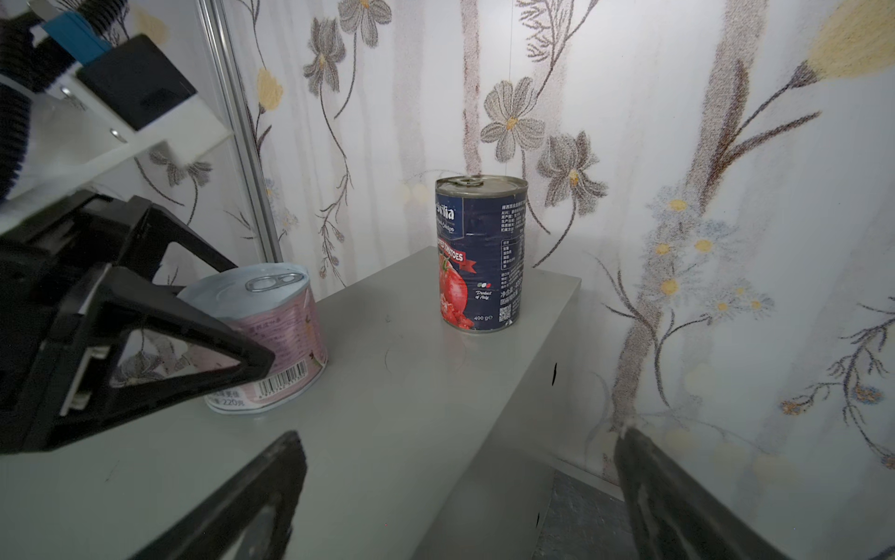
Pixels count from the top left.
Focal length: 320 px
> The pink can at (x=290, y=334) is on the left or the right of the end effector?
left
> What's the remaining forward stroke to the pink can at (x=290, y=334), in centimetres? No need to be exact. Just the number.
9
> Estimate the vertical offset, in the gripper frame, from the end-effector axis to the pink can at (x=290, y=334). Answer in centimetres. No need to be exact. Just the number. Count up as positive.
-3
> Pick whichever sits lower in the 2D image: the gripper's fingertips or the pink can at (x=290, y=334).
the gripper's fingertips
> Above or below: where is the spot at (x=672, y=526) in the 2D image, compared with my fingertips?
below
